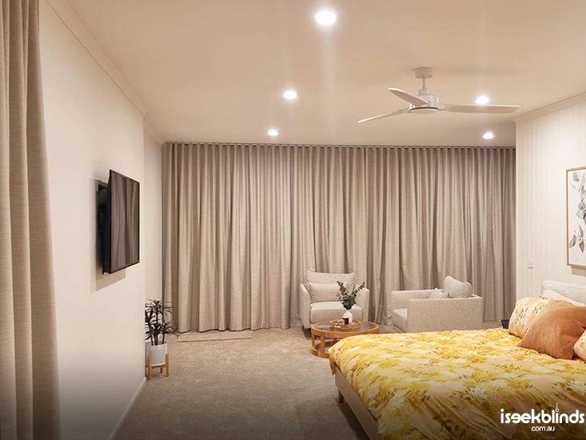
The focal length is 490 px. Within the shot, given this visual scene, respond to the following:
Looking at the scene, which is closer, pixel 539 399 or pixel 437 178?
pixel 539 399

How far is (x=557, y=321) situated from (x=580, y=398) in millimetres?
926

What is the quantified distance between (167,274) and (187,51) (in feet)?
14.0

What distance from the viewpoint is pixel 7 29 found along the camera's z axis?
170 centimetres

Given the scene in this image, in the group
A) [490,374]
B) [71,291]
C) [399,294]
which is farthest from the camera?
[399,294]

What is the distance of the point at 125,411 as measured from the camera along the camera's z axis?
394cm

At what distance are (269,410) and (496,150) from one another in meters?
5.51

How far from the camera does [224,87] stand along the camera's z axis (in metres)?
4.05

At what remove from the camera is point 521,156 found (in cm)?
519

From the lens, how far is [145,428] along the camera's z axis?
12.2 ft

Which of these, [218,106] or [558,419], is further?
[218,106]

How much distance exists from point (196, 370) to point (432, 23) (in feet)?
13.2

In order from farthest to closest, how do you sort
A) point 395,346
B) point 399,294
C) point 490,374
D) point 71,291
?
point 399,294 > point 395,346 > point 490,374 > point 71,291

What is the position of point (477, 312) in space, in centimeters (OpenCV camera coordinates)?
(211, 105, 557)

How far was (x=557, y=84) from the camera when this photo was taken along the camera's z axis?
13.1 ft

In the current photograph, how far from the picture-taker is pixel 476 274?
746cm

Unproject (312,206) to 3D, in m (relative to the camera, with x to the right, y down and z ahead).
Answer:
(0.29, -0.21, 7.29)

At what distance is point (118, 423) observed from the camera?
3.69 m

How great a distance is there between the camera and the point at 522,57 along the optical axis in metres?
3.31

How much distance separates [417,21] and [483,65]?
1019 mm

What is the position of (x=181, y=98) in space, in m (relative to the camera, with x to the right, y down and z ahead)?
(-1.00, -1.10, 4.43)

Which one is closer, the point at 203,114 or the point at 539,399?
the point at 539,399

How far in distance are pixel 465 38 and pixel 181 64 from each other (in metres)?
1.90
